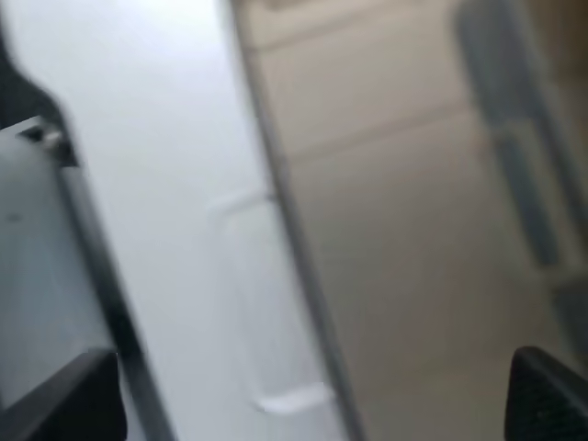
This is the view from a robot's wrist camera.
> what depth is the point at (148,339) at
37.0cm.
